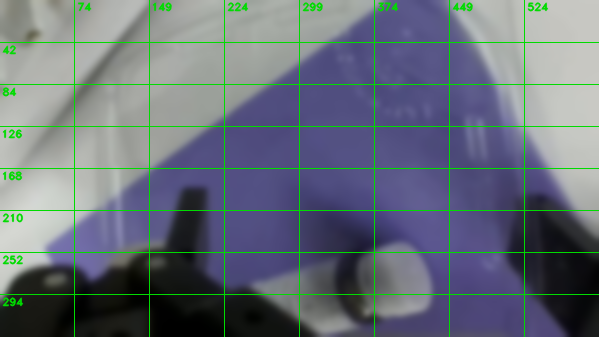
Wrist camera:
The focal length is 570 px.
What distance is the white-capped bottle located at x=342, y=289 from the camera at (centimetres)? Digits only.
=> 18.4
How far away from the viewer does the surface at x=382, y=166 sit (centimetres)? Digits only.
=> 19.3
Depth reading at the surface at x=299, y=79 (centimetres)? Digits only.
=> 20.1
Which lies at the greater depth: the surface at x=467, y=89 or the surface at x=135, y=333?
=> surface at x=467, y=89
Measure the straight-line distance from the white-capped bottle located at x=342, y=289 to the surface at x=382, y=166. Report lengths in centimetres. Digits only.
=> 4.3
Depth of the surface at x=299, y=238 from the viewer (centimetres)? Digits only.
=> 22.0
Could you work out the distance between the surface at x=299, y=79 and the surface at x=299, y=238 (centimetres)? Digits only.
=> 6.2
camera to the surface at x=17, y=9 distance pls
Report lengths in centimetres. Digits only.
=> 21.6
